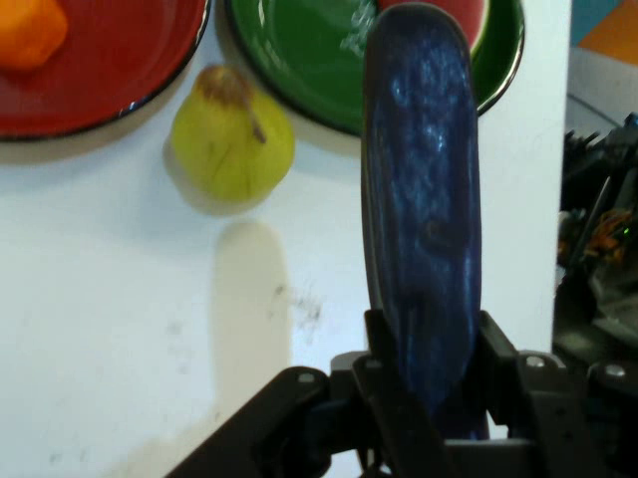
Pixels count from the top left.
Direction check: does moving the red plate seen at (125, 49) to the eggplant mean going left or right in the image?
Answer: right
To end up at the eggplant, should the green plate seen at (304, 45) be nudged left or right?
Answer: right
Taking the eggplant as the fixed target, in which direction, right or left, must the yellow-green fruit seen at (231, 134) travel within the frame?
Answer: right
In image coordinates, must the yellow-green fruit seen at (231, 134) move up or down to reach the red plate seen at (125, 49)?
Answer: up
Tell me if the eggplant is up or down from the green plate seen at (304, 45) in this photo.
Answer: down
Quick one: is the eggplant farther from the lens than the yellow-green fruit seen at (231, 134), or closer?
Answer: closer
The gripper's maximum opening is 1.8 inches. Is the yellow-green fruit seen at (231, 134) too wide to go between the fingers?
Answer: yep
